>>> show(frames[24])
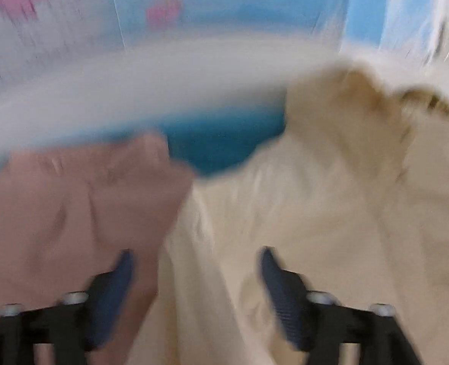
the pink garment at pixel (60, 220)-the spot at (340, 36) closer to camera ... the pink garment at pixel (60, 220)
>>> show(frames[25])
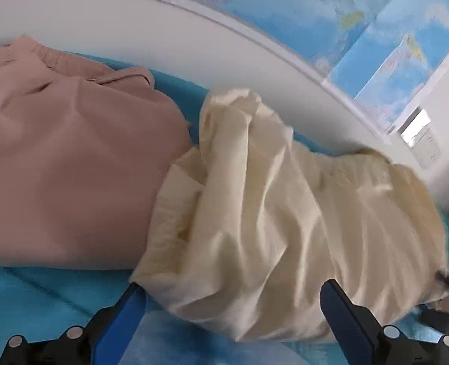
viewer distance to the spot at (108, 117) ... 6.4 inches
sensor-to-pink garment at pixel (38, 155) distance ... 4.4 inches
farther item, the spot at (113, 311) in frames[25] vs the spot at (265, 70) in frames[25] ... the spot at (265, 70) in frames[25]
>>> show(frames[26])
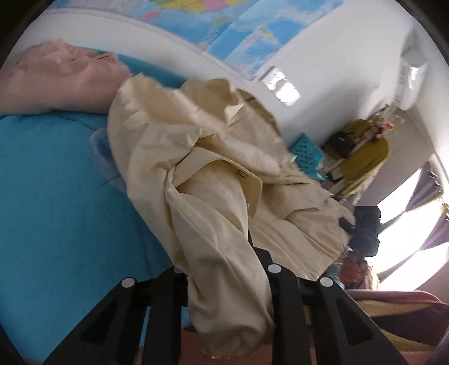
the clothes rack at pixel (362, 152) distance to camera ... 37.4 inches
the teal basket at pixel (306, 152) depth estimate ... 38.3 inches
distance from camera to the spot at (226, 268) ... 2.8 inches
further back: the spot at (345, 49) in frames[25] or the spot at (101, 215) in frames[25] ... the spot at (345, 49) in frames[25]
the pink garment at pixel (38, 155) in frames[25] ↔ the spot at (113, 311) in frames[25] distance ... 4.2 inches
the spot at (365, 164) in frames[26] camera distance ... 36.4 inches
